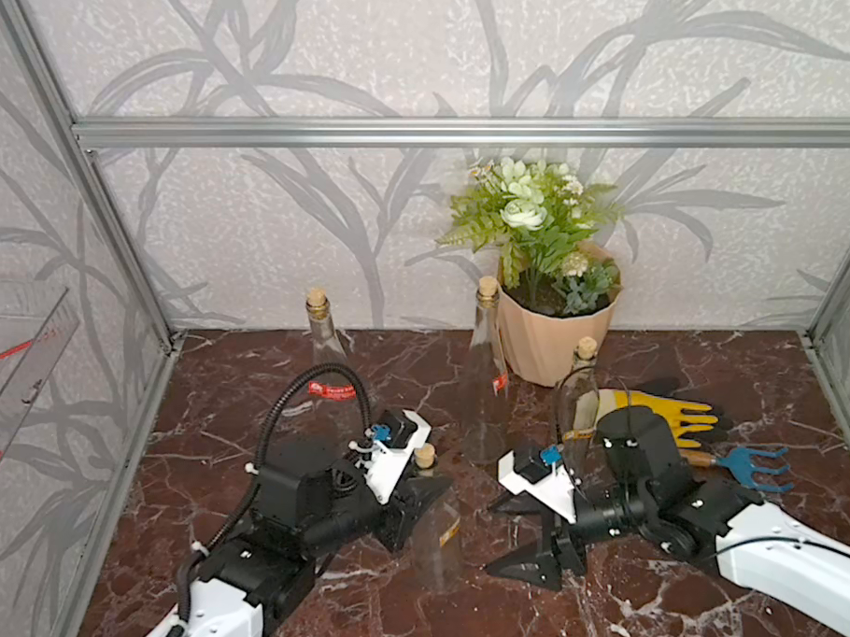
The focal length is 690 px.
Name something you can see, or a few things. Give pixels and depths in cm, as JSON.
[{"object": "tall slim glass bottle", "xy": [485, 387], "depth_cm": 95.0}, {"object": "pink flower pot", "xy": [539, 347], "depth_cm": 105.7}, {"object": "green artificial plant", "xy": [544, 221], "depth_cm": 96.3}]
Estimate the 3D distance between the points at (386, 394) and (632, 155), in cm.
53.6
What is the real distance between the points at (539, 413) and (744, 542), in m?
0.564
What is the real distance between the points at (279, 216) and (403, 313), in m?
0.276
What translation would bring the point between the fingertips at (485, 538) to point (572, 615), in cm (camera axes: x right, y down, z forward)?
12.0, 13.6, 15.6
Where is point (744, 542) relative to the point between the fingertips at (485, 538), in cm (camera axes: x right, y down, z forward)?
20.8, -3.6, -18.4
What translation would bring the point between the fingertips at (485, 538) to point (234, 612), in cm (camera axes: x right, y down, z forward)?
-20.5, 1.4, -20.6
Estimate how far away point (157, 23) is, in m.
0.870
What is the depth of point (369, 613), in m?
0.907
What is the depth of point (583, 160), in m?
1.027
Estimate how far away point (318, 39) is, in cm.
89.0
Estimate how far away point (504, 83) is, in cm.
93.8
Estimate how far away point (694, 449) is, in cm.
106.1
